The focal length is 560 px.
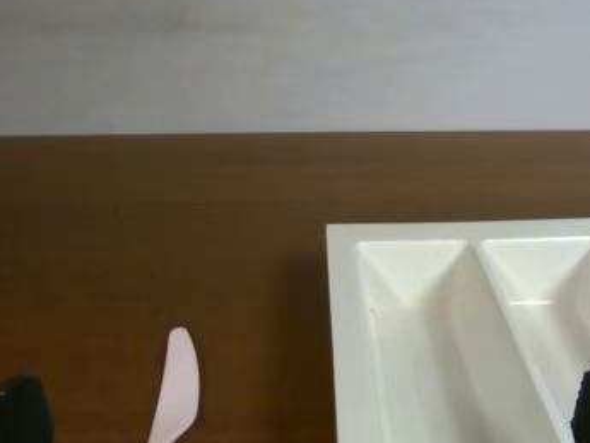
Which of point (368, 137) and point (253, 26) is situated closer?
point (253, 26)

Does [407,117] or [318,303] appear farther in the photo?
[407,117]

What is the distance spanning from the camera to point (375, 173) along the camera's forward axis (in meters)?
0.526

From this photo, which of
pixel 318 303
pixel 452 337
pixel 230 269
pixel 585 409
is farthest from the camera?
pixel 230 269

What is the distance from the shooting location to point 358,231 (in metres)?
0.356

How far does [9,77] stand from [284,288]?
41.6 centimetres

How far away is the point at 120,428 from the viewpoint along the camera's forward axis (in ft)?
0.965

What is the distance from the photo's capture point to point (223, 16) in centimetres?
55.6

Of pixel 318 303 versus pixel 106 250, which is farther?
pixel 106 250

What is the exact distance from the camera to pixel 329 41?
1.852ft

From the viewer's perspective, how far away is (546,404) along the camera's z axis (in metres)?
0.236

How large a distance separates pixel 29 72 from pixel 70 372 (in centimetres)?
39.1

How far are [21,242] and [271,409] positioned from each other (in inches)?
10.54

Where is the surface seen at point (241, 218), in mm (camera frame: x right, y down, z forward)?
(-44, -3, 468)

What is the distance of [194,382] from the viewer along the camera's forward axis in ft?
1.029

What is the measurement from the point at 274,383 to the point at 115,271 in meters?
0.163

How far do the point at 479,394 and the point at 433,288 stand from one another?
7.9 cm

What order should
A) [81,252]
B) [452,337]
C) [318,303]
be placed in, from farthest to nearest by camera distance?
[81,252]
[318,303]
[452,337]

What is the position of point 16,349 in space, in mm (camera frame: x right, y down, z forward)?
(-170, 78, 347)

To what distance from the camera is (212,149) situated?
58.5cm

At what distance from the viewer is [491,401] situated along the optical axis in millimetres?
288

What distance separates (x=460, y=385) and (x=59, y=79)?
50.9 cm

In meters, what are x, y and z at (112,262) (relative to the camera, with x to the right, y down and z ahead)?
(-0.137, 0.030, 0.422)
